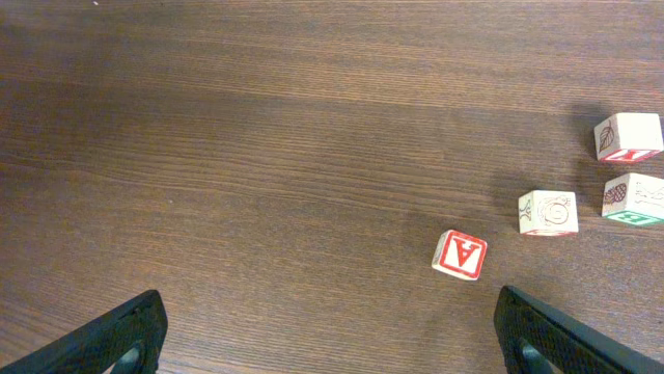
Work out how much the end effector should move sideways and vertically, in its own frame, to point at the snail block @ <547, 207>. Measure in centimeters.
right: 16.7, down: 5.5

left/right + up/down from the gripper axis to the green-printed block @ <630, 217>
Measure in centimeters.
right: 23.6, down: 6.4

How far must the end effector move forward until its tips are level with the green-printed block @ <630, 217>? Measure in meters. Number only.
0.156

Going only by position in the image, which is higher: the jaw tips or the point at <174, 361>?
the jaw tips

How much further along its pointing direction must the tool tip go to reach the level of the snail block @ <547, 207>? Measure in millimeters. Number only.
155

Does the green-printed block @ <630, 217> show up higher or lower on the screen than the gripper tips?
higher

